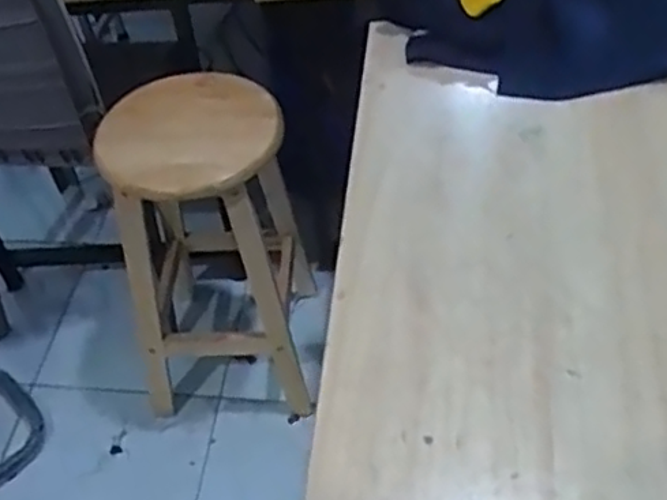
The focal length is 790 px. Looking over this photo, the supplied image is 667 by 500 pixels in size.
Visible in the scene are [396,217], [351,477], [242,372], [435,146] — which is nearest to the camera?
[351,477]

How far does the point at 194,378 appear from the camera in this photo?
1695 mm

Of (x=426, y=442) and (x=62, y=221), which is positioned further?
(x=62, y=221)

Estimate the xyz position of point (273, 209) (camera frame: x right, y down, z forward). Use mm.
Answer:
(-117, -80, 1544)

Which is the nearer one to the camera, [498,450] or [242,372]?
[498,450]

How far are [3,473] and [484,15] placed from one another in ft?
4.12

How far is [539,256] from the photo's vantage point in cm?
74.7

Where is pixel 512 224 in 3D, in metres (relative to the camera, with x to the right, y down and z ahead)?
(0.174, -0.025, 0.778)

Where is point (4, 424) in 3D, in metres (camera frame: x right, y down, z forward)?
(-0.685, 0.364, 1.636)

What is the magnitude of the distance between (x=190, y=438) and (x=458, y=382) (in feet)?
3.47

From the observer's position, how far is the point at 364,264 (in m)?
0.76

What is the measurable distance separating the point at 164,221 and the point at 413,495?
116.7 centimetres

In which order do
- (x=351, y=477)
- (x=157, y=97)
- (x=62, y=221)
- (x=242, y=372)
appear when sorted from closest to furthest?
(x=351, y=477)
(x=157, y=97)
(x=242, y=372)
(x=62, y=221)

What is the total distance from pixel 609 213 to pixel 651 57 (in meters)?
0.26

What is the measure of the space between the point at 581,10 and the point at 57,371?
53.81 inches

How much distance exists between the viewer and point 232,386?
1691 mm

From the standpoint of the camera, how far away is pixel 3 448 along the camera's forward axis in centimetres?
159.6

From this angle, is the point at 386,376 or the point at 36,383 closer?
the point at 386,376

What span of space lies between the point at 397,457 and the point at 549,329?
177 millimetres

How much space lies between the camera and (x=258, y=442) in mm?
1576

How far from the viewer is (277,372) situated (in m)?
1.70

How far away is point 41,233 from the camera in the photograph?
229.7 centimetres

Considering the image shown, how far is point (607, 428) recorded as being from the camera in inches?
24.55
